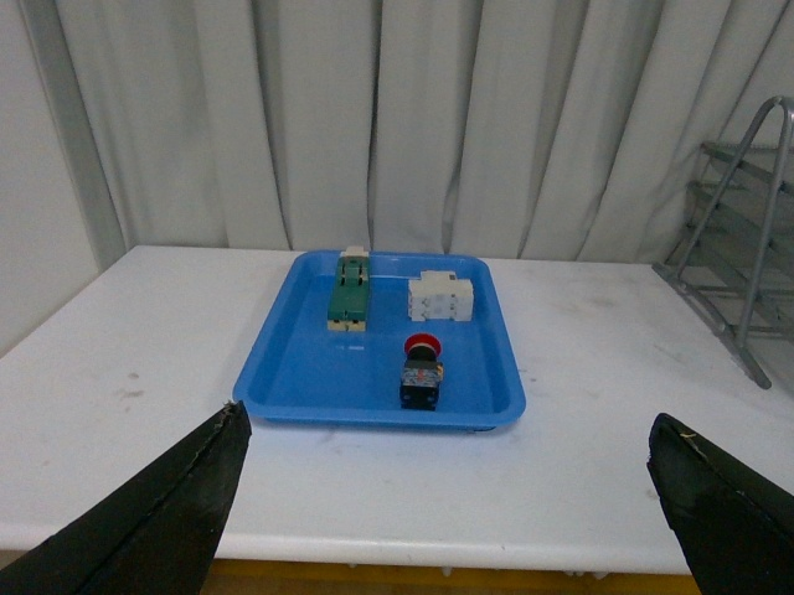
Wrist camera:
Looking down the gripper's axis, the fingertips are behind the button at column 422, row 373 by 0.29 m.
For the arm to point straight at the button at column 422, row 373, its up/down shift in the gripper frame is 0.22 m down.
